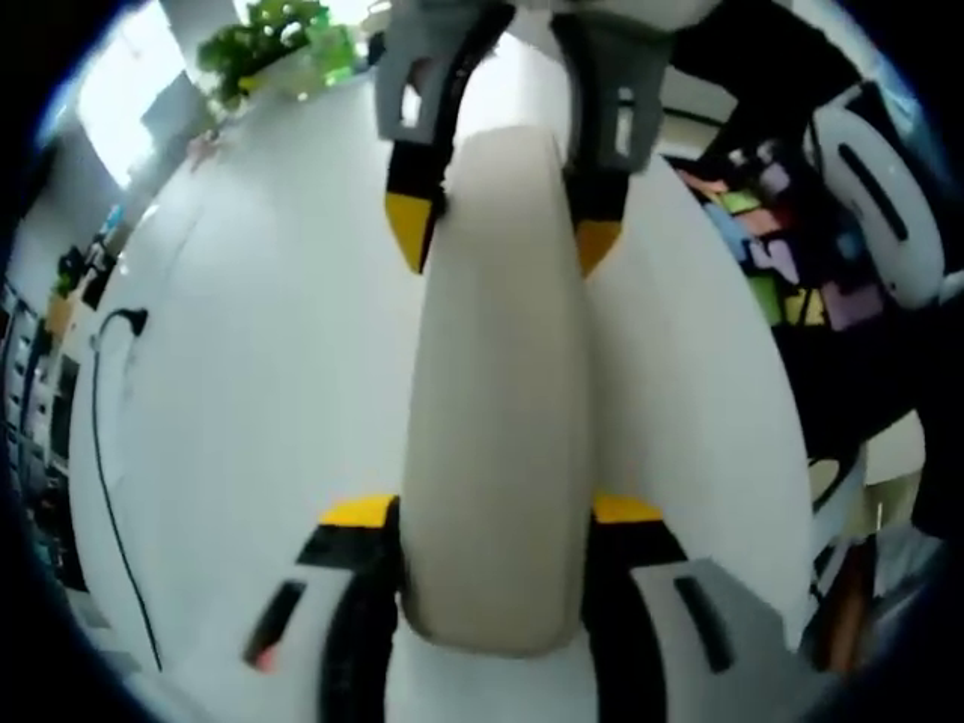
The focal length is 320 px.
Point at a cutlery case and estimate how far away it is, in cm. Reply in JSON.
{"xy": [494, 407], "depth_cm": 8.8}
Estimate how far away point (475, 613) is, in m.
0.068
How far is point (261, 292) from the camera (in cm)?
18.1
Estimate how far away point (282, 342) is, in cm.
16.2
